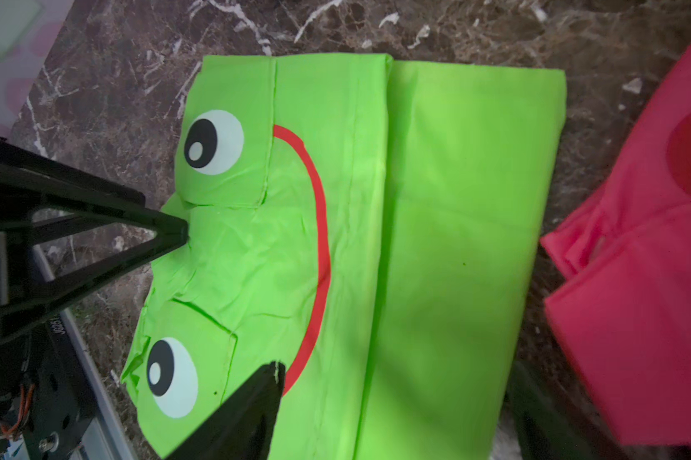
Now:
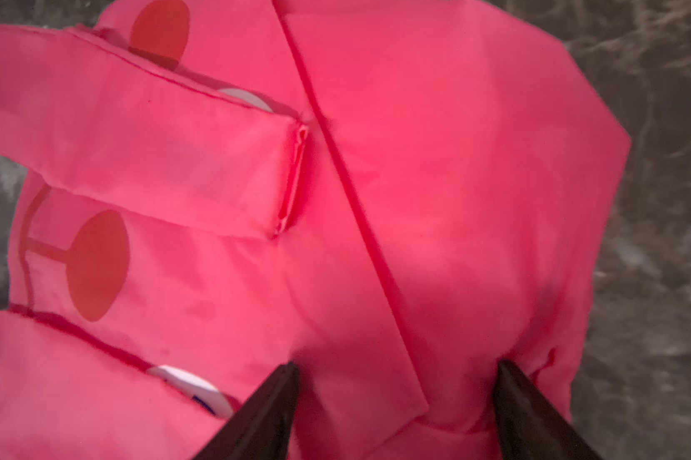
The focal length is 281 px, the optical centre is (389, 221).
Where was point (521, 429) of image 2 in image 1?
on the gripper
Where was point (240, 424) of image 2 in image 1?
on the gripper
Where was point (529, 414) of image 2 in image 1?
on the gripper
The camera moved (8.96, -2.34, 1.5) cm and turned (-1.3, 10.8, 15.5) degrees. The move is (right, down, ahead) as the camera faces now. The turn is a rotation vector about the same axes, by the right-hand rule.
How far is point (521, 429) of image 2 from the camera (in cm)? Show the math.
Match in image 1: it moves with the camera, so can't triangulate
Depth by eye ≈ 7.1 cm
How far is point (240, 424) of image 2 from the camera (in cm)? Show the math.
Match in image 1: it moves with the camera, so can't triangulate
Depth by eye ≈ 6.9 cm
